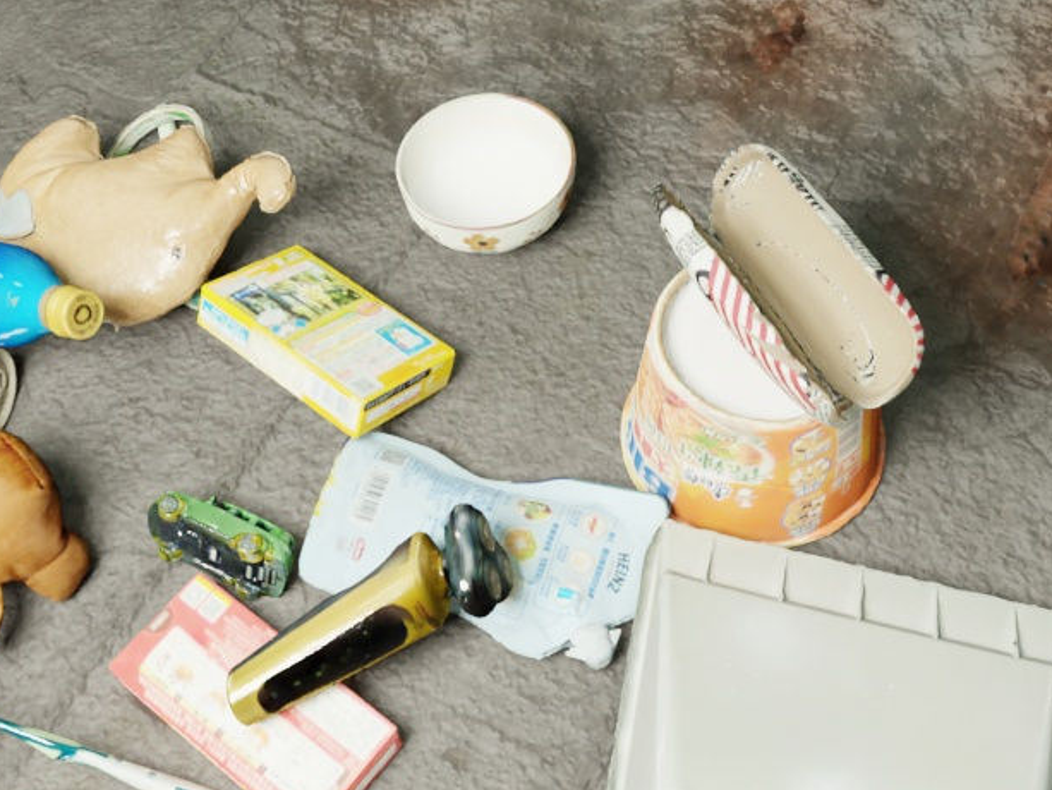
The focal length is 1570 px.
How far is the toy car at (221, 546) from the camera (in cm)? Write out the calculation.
Edge pixels: (150, 506), (292, 575)
Physical size ≈ 9.1 cm
Apparent size = √((292 - 150)² + (575 - 506)²) = 158 px
Depth = focal length × physical size / apparent size = 1570 × 9.1 / 158 = 90.4 cm
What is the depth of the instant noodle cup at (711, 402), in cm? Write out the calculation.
Edge pixels: (645, 336), (870, 500)
Physical size ≈ 15.5 cm
Apparent size = √((870 - 645)² + (500 - 336)²) = 278 px
Depth = focal length × physical size / apparent size = 1570 × 15.5 / 278 = 87.5 cm
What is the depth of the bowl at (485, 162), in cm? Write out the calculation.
Edge pixels: (394, 173), (575, 173)
Physical size ≈ 11.7 cm
Apparent size = 575 - 394 = 181 px
Depth = focal length × physical size / apparent size = 1570 × 11.7 / 181 = 101.5 cm
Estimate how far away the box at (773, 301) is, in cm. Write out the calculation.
Edge pixels: (714, 174), (895, 396)
Physical size ≈ 14.7 cm
Apparent size = √((895 - 714)² + (396 - 174)²) = 286 px
Depth = focal length × physical size / apparent size = 1570 × 14.7 / 286 = 80.7 cm
